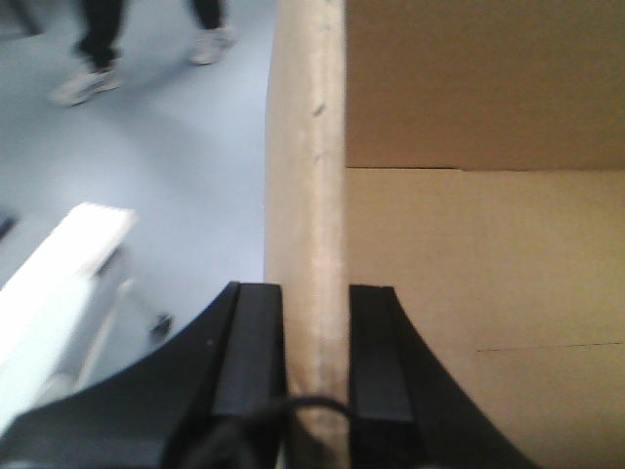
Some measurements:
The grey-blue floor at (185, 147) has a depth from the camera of 59.9 inches.
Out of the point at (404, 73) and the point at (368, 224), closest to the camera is the point at (404, 73).
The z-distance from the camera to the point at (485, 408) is 11.5 inches.
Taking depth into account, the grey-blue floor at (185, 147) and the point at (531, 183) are 50.8 inches apart.
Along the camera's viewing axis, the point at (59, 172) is 56.5 inches out.
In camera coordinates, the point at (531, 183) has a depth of 14.4 inches.
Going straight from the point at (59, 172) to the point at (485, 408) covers 56.3 inches.
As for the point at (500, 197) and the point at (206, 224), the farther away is the point at (206, 224).
